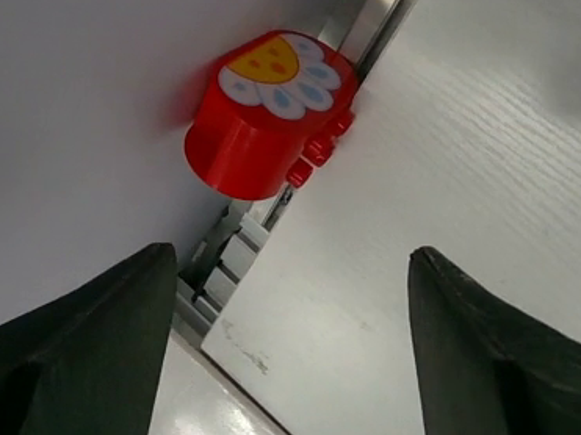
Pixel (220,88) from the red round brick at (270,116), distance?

1.7 cm

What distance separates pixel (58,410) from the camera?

8.7 cm

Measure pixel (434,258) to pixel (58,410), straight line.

7.9 cm

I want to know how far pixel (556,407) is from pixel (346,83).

16.5 cm

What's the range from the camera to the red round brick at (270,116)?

18.6 cm

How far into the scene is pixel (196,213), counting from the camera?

30.0 cm

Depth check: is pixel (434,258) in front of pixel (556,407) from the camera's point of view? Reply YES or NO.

NO

